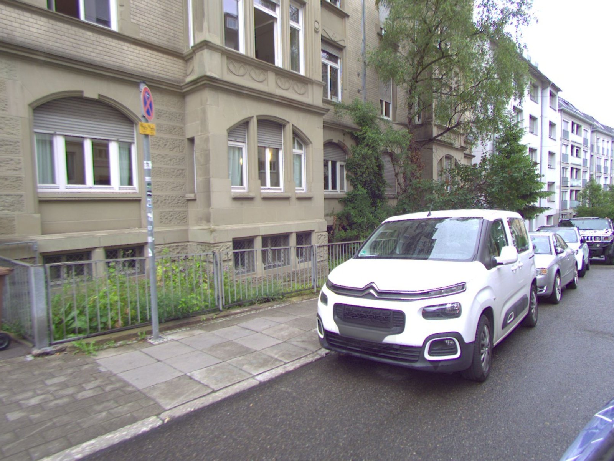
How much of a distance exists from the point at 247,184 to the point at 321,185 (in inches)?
178

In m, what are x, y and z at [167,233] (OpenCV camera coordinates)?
(-3.31, 0.07, 8.99)

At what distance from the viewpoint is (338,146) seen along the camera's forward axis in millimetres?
14676

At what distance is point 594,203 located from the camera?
143ft

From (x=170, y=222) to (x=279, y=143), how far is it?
3729mm

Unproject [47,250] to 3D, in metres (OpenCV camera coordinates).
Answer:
(-4.92, 0.36, 7.15)

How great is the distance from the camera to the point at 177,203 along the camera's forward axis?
925 cm

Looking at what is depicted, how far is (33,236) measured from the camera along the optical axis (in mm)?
7015

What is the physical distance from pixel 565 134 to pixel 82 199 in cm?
5330

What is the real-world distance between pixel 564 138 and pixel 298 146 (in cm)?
4727

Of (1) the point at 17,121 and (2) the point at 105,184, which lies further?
(2) the point at 105,184

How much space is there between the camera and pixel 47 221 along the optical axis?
728cm

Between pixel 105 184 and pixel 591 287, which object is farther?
pixel 591 287

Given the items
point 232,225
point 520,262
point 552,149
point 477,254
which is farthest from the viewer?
point 552,149

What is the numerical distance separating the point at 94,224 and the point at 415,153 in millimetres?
11399

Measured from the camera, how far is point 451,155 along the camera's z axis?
20.0 m

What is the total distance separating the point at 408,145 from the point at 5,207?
11.1 meters

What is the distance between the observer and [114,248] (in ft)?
27.1

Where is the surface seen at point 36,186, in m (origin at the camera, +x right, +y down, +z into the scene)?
(-5.14, -0.80, 7.15)

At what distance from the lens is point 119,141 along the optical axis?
334 inches

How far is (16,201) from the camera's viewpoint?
6.78m

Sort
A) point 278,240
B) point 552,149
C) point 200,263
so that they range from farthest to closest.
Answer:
point 552,149
point 278,240
point 200,263

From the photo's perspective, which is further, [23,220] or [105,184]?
[105,184]
